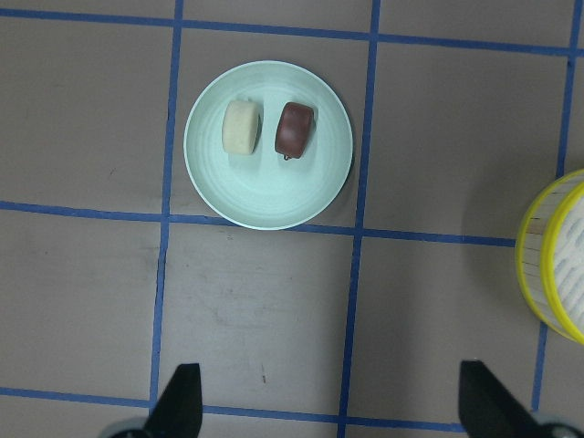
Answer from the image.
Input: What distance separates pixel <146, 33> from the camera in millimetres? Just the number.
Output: 521
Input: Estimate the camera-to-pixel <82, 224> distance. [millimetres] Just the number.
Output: 530
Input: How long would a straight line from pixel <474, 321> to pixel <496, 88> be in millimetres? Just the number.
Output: 290
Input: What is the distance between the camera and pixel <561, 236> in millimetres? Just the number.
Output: 477
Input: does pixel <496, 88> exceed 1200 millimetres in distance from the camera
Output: nope
